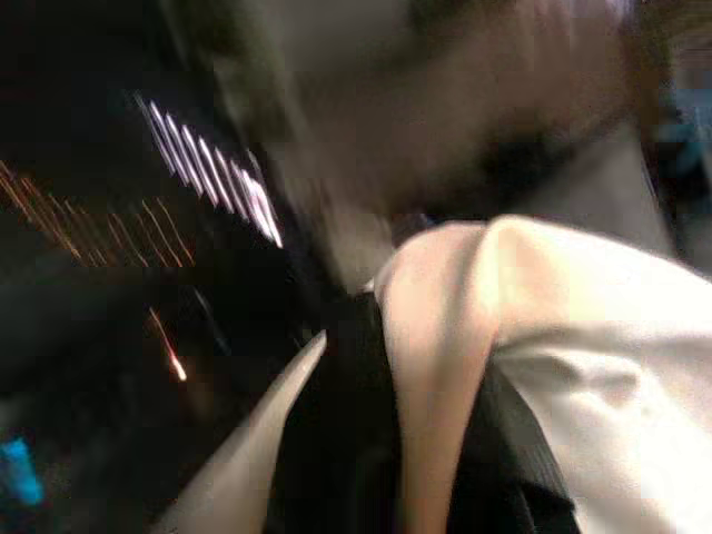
Operator: How far do you reckon the surface at (425, 240) is from the surface at (426, 401)? In centimeters, please.
Robot: 3.2 cm
Operator: Quick check: how far is the surface at (461, 437) from the surface at (542, 241)? In centimeters, please.
Robot: 3.9 cm
Operator: In this picture, how far from the camera is the surface at (425, 240)? In centimeters, please.
Robot: 8.4 cm
Operator: Can you tell how far the surface at (426, 401) is from the camera? In centimeters, please.
Robot: 6.1 cm
Operator: In the actual world, the surface at (546, 407) is how far from the surface at (620, 451)? In centimeters, please.
Robot: 1.7 cm
Operator: Tell me the distance between the camera and the surface at (542, 241). In centimeters, please.
Robot: 7.9 cm
Operator: What's the distance from my viewpoint to the surface at (546, 407)? In centimeters, please.
Robot: 8.7 cm
Operator: What's the range from the camera to the surface at (620, 451)? In centimeters, please.
Robot: 8.8 cm
